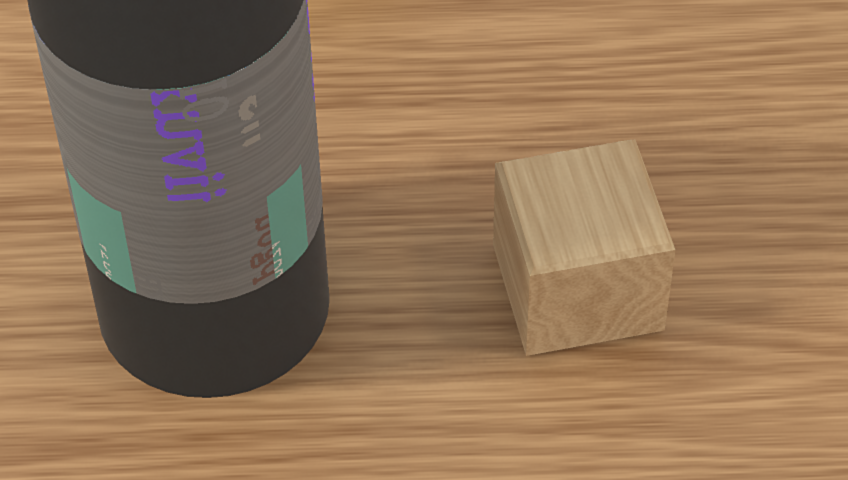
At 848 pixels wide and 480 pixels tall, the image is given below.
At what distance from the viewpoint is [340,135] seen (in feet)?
1.94

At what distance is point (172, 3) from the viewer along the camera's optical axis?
1.403ft

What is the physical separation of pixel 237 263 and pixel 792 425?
144 millimetres

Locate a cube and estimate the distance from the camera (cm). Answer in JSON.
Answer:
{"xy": [582, 246], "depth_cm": 51.9}

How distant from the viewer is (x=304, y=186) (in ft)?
1.64

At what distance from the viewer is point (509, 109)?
59.5cm

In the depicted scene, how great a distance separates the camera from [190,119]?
45.4 centimetres

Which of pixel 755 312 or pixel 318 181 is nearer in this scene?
pixel 318 181

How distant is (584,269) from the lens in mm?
518

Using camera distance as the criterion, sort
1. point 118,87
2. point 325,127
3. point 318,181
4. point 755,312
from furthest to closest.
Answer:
point 325,127 → point 755,312 → point 318,181 → point 118,87

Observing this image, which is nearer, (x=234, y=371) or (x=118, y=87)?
(x=118, y=87)

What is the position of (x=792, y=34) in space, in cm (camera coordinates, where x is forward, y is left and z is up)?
(61.1, -10.5, 5.9)

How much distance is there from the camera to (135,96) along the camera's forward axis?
0.45 m

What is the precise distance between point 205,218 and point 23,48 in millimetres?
154

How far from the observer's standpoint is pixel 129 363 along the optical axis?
0.54 meters

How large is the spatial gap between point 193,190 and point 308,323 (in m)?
0.07

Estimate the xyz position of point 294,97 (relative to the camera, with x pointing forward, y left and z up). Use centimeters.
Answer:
(47.3, 2.9, 3.1)

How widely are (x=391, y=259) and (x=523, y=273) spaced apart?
51mm
